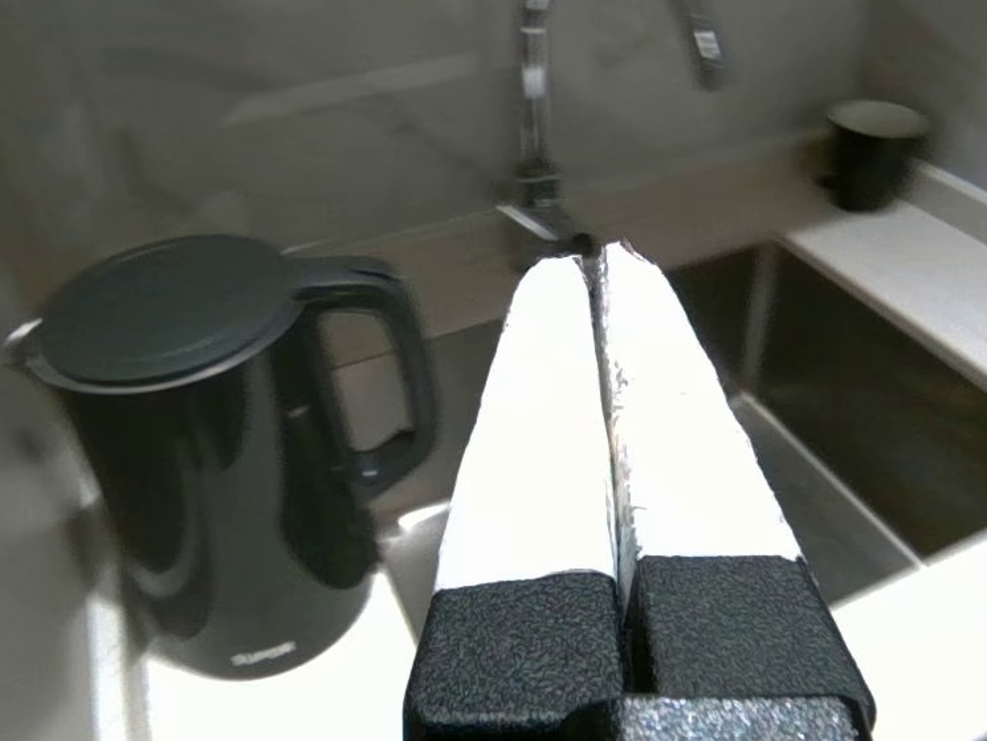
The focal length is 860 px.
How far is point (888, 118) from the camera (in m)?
0.870
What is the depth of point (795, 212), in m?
0.908
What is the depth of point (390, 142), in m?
0.773
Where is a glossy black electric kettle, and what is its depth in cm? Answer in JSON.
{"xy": [171, 345], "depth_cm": 39.2}
